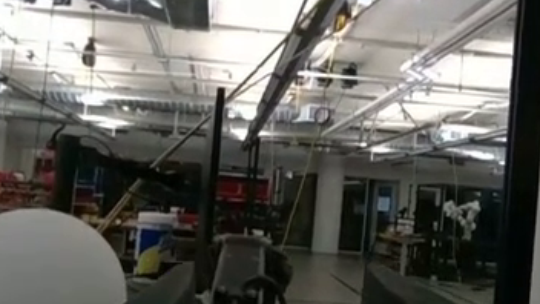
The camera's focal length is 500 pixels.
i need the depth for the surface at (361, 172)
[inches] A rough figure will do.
About 219 in from the camera.
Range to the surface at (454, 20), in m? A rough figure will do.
The surface at (454, 20) sits about 4.22 m away.
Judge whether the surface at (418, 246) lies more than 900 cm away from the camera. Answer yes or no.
no
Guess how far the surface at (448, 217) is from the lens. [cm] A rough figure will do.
Depth: 551 cm.
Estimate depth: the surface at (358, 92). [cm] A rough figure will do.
548 cm.
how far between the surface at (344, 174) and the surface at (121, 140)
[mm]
It's about 2452 mm.
